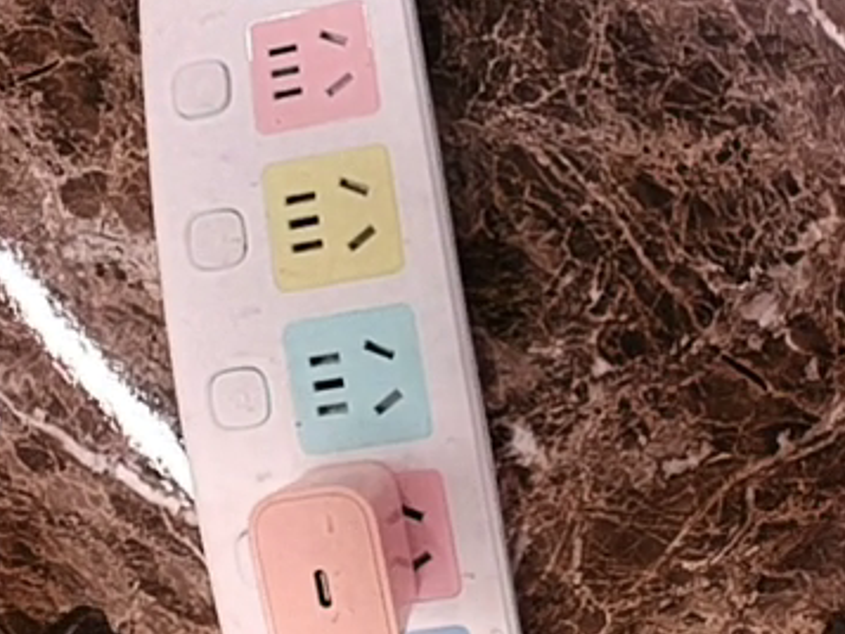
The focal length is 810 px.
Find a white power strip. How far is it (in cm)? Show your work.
Pixel: (313, 296)
Edges: (166, 316), (455, 266)
Apparent span = √((455 − 166)² + (316 − 266)²) = 293 px
Real span ≈ 7.7 cm
Depth = focal length × real span ÷ apparent span = 810 × 7.7 ÷ 293 = 21.3 cm
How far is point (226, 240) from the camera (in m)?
0.205
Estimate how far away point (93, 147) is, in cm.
24.0
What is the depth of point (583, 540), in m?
0.223
